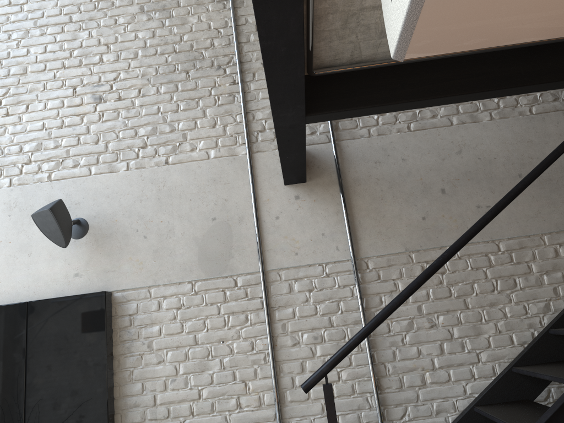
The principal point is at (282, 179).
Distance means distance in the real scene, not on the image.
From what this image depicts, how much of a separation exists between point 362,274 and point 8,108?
8.89 ft

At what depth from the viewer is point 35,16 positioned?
367 centimetres

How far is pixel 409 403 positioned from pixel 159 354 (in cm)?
149

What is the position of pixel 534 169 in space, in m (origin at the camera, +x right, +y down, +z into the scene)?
(1.13, -0.04, 2.19)

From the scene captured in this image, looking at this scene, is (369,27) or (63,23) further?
(63,23)

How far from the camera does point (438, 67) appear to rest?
7.33 feet

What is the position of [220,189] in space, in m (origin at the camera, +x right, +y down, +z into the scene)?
(-0.41, 0.07, 3.20)

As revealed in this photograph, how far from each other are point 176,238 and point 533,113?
8.19 feet

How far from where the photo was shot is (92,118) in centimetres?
340

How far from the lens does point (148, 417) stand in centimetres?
284

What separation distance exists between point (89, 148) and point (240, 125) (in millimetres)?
1050

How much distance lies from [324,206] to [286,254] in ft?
1.29

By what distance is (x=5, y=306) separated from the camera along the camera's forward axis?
2.97m

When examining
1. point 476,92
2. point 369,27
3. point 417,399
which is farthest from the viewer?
point 417,399

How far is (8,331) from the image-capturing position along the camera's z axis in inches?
115

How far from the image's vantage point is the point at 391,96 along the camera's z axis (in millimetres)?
2206

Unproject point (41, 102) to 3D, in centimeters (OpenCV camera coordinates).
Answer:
(-171, -55, 347)

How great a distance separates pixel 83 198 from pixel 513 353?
283cm

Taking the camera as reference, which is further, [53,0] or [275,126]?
[53,0]

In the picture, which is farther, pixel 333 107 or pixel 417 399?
pixel 417 399

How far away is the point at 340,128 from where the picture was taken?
3.29 metres

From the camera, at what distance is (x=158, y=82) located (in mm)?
3457

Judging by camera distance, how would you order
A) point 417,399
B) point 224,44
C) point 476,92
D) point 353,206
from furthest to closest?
1. point 224,44
2. point 353,206
3. point 417,399
4. point 476,92
